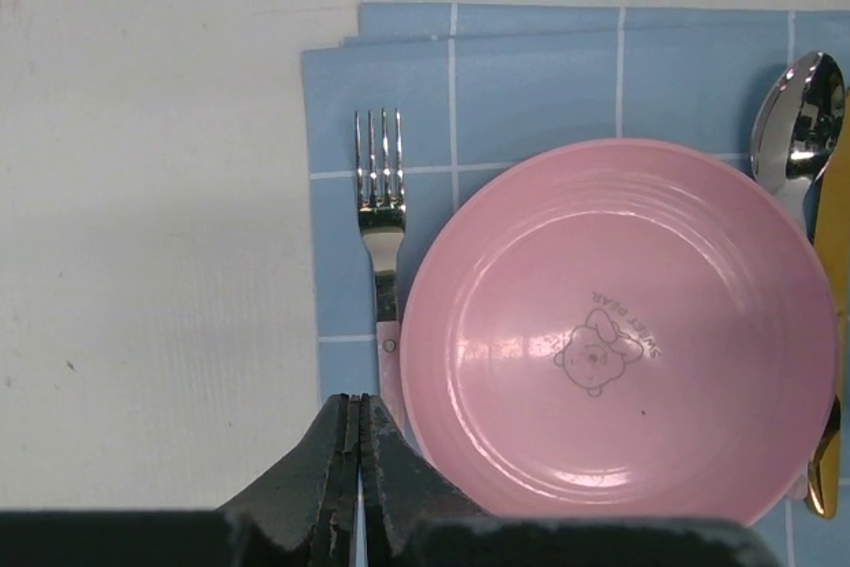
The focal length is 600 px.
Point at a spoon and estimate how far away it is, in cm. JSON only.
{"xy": [800, 115], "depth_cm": 28.6}
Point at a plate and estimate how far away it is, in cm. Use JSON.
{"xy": [617, 355], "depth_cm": 29.6}
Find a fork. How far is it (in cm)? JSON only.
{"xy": [381, 197], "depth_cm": 30.5}
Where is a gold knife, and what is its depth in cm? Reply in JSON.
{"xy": [835, 219], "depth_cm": 29.9}
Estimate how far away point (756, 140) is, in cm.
29.3
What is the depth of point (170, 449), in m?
0.30
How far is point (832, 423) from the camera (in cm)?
29.2
